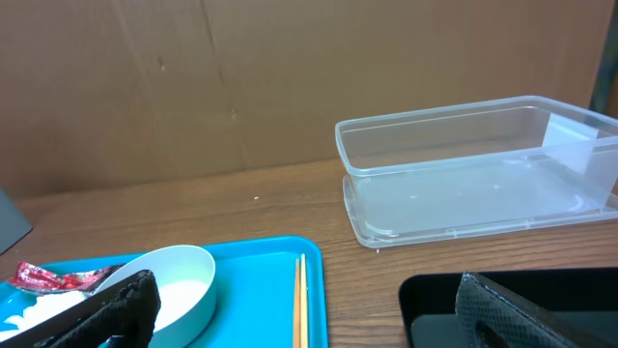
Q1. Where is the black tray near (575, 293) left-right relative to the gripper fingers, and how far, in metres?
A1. Right by 0.221 m.

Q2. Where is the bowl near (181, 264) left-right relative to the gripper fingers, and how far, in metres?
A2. Left by 0.144 m.

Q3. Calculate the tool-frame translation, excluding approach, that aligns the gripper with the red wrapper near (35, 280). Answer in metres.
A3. Left by 0.322 m; down by 0.198 m.

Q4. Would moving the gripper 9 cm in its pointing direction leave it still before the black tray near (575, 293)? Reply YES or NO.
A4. YES.

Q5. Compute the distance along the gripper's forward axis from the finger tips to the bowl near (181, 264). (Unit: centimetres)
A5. Approximately 20.8 cm.

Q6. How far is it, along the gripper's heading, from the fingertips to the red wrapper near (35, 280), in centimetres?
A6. Approximately 20.7 cm.

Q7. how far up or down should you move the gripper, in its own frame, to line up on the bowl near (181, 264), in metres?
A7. Down by 0.172 m.

